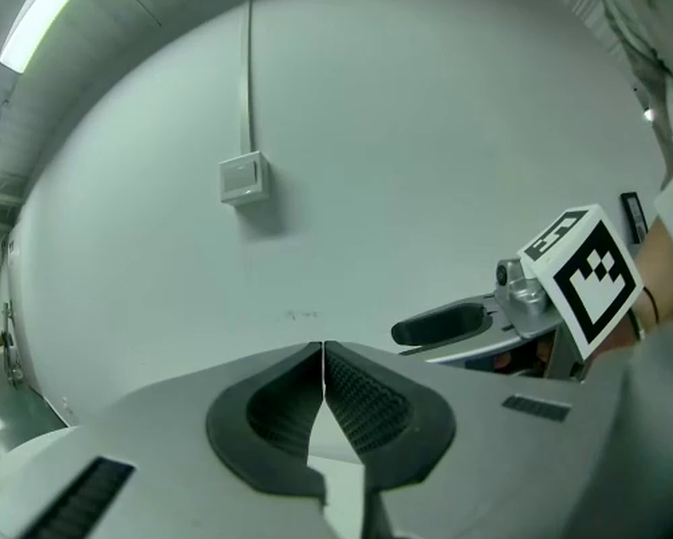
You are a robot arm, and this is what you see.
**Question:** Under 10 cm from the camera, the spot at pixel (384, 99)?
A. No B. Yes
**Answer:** A. No

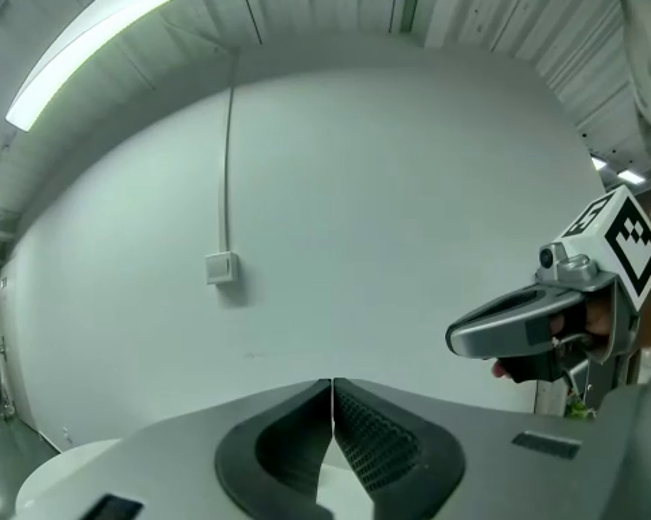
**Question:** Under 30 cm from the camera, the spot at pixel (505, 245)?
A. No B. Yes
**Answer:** A. No

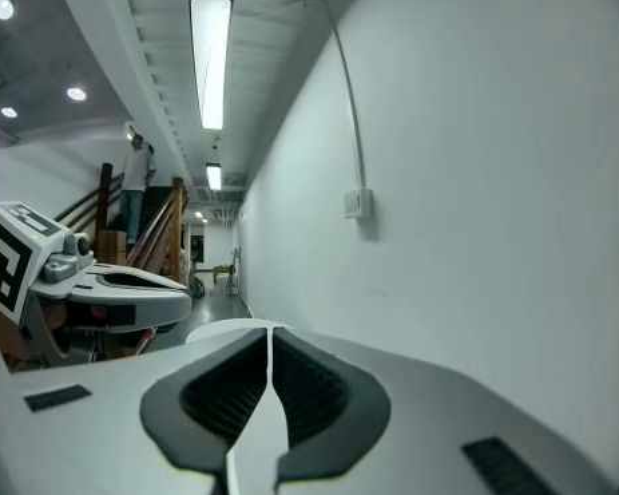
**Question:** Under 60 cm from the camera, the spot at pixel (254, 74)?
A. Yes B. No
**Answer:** B. No

